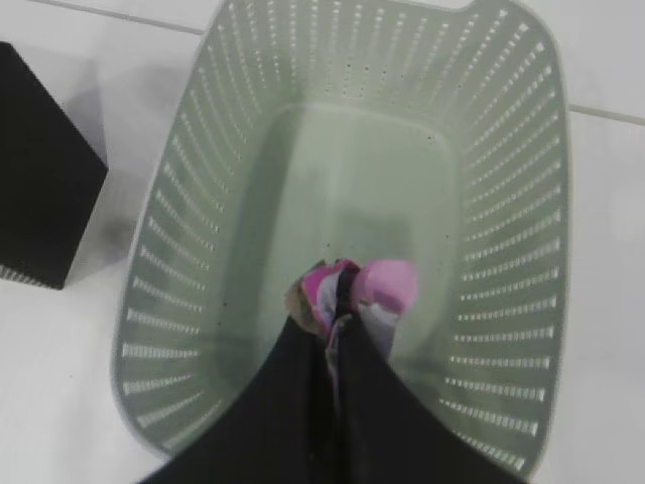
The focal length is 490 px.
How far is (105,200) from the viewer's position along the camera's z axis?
274 millimetres

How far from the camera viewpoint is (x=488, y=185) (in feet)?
0.86

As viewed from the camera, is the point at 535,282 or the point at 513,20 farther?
the point at 513,20

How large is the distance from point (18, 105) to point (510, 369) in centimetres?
21.7

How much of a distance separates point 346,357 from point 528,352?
125 mm

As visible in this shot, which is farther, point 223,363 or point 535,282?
point 223,363

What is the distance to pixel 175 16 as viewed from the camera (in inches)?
12.45

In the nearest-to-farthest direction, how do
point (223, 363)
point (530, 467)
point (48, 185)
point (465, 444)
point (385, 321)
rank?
point (465, 444) → point (385, 321) → point (530, 467) → point (48, 185) → point (223, 363)

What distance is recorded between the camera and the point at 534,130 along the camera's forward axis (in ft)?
0.74

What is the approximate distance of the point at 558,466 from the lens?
24.7 centimetres

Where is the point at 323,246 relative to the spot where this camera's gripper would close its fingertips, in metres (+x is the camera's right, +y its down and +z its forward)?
(0.000, -0.012, 0.151)

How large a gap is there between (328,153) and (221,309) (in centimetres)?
10.7

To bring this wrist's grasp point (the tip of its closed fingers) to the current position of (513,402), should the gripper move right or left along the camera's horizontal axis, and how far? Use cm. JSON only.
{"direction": "right", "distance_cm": 7.3}

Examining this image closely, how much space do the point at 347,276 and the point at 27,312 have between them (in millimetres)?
213

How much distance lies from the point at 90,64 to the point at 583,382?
0.33m

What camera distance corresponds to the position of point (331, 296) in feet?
0.34

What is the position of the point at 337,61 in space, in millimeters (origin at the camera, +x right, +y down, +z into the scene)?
(7, -89, 274)

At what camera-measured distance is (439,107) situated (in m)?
0.29

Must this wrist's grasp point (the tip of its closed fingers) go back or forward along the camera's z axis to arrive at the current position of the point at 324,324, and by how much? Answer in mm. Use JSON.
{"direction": "back", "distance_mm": 18}

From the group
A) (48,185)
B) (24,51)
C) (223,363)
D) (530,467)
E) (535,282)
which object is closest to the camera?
(530,467)

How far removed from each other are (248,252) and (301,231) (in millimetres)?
32

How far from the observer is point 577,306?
0.28m

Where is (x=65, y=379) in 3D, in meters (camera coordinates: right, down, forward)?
(-0.127, 0.077, 0.244)

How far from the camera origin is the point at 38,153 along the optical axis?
0.21m

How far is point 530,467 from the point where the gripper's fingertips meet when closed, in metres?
0.09

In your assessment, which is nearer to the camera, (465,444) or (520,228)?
(465,444)

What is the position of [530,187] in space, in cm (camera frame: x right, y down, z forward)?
(9.2, -1.6, 22.2)
